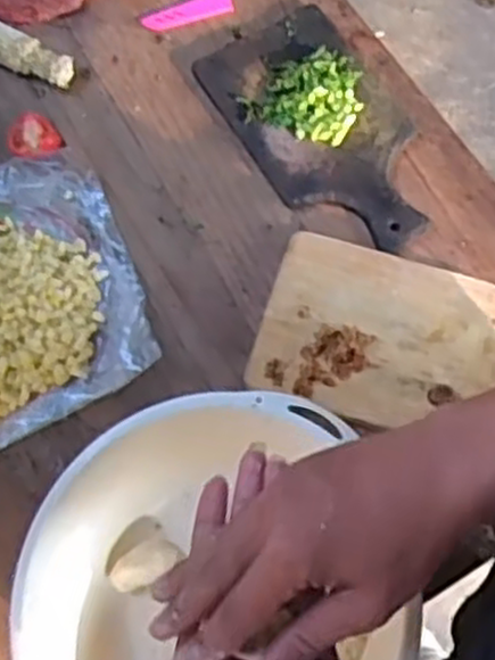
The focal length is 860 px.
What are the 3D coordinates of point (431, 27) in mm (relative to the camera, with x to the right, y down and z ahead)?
(386, -631, 1726)

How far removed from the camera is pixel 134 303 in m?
0.714

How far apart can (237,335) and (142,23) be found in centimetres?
34.3

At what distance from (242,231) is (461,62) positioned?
1.109 m

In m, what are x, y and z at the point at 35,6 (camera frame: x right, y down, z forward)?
(-0.211, -0.321, 0.828)

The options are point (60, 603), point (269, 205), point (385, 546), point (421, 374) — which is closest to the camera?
point (385, 546)

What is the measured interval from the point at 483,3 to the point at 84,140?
4.186 feet

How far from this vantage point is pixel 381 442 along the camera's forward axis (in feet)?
1.404

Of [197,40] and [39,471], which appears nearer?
[39,471]

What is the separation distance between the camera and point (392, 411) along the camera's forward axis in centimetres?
66.2

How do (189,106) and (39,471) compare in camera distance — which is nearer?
(39,471)

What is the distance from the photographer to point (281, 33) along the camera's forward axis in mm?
791

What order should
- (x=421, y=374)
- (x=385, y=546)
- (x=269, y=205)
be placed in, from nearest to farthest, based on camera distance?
(x=385, y=546) < (x=421, y=374) < (x=269, y=205)

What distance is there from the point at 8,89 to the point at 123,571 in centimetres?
46.1

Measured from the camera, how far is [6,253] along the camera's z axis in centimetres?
72.5

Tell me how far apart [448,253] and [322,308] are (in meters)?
0.122

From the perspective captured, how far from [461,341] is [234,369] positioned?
18.2 cm

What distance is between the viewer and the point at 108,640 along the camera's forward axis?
628 millimetres

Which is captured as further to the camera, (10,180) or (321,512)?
(10,180)

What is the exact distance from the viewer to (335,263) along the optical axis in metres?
0.707

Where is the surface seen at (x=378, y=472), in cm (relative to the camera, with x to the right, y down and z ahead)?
(6.2, 6.7, 41.4)

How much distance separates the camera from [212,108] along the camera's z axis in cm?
77.9

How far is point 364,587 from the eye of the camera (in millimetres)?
414
